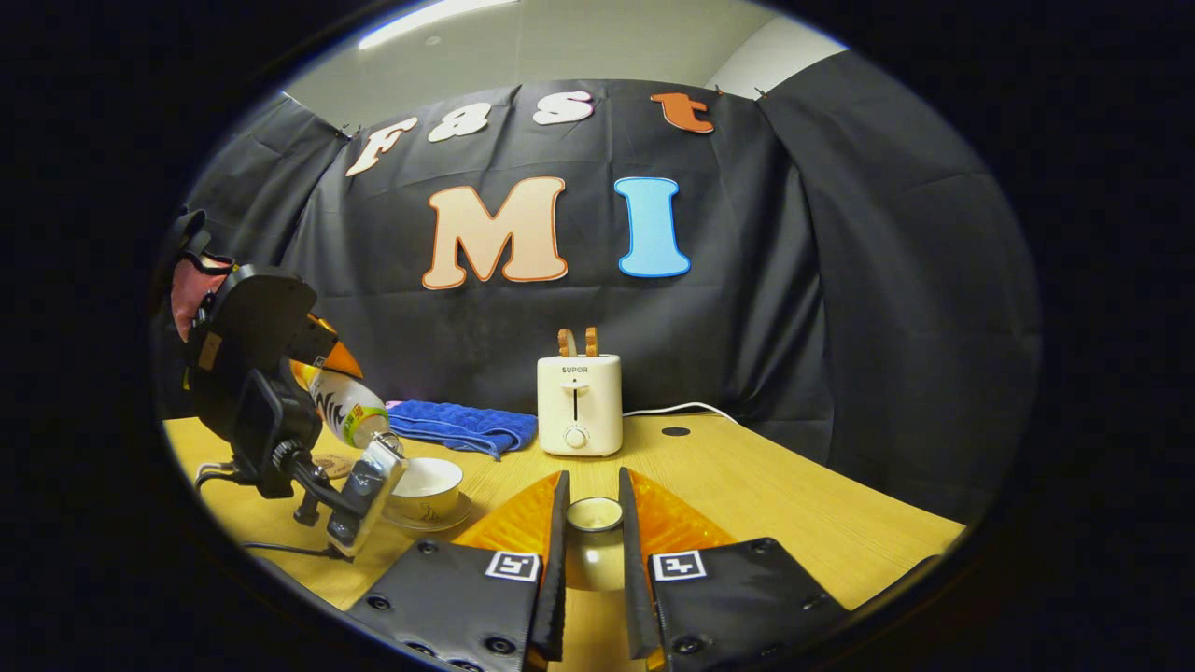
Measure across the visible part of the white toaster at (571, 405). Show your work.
Actual span ≈ 13.6 cm
Edge pixels: (538, 406), (621, 404)
Apparent span = √((621 − 538)² + (406 − 404)²) = 83 px
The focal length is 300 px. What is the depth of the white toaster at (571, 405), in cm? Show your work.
Depth = focal length × actual span / apparent span = 300 × 13.6 / 83 = 49.2 cm
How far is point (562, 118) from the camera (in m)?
0.69
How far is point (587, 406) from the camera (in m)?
0.46
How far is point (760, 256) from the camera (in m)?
0.69
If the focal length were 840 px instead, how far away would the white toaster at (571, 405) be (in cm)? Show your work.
Depth = focal length × actual span / apparent span = 840 × 13.6 / 83 = 137.6 cm
